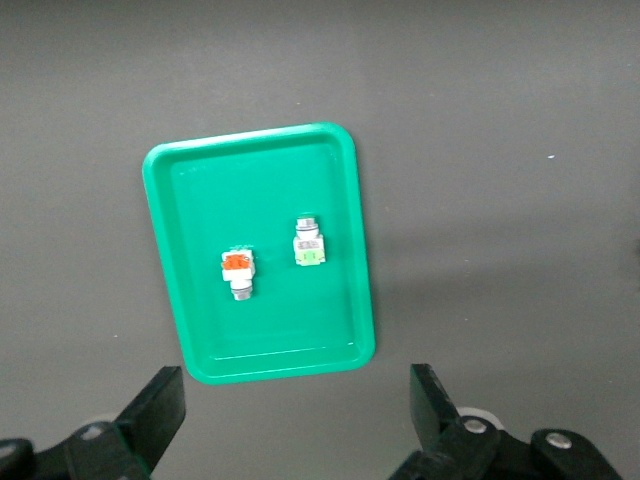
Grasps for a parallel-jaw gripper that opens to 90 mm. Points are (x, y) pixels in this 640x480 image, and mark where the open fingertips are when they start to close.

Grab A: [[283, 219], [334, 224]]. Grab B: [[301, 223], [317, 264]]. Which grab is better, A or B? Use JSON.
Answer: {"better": "A", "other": "finger_hits_object"}

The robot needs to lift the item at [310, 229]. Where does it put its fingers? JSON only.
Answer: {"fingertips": [[288, 240], [330, 236]]}

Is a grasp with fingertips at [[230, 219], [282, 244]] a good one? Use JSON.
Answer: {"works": false, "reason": "misses"}

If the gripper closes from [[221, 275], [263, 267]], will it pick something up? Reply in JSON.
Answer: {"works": true}

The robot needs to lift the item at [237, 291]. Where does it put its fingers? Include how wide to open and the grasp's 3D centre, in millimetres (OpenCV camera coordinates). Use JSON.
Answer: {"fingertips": [[220, 273], [263, 270]], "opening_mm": 58, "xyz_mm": [-110, 38, 525]}

